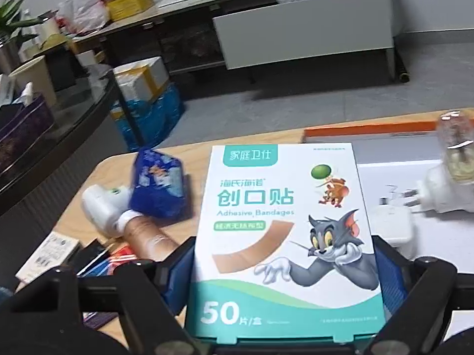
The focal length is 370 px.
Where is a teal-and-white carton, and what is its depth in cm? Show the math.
Position in the image: (284, 249)
Edges: (196, 244), (371, 242)
Span in the image = sqrt((371 - 196)**2 + (244 - 242)**2) = 175 px
Actual span ~ 6.3 cm
Distance = focal length * actual span / span in the image = 370 * 6.3 / 175 = 13.3 cm
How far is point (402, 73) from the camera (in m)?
1.38
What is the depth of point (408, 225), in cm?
28.3
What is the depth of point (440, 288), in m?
0.08
